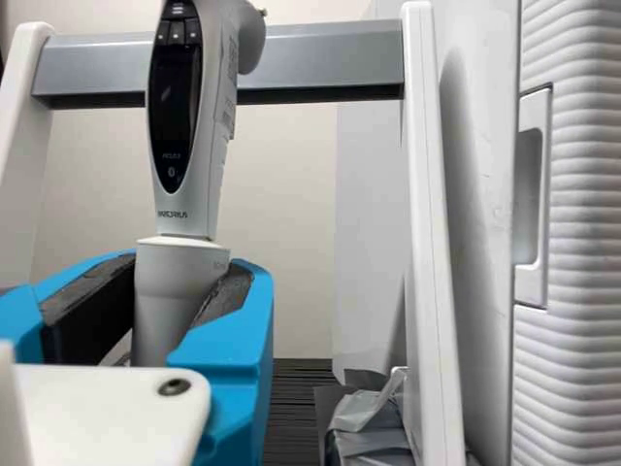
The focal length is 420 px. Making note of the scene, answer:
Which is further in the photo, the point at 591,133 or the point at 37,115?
the point at 37,115

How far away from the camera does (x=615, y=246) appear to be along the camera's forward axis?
203 mm

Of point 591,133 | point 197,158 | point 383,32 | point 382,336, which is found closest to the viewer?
point 197,158

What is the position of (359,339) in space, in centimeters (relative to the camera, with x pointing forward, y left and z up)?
(47.5, -5.5, -11.9)

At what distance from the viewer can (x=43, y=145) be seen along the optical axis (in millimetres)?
302

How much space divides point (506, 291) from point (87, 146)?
0.89 m

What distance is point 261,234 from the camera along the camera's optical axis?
0.93 metres

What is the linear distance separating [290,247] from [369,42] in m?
0.67

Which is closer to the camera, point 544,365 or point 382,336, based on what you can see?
point 544,365

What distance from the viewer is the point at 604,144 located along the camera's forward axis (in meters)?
0.20

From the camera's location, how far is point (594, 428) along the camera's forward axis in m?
0.20

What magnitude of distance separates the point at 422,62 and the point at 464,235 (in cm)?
11.3

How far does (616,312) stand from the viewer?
203 mm

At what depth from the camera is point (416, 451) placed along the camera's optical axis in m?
0.23

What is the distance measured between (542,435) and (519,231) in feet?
0.34

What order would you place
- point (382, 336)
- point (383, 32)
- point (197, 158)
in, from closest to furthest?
1. point (197, 158)
2. point (383, 32)
3. point (382, 336)

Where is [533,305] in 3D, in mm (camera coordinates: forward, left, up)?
(221, -115, -37)

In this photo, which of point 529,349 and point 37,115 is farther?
point 37,115

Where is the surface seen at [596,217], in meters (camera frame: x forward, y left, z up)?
(0.201, -0.134, 0.007)

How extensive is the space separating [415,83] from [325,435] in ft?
0.78

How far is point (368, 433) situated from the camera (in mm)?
264

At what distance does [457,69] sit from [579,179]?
5.00 inches

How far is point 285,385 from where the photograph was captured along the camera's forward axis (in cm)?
64.8
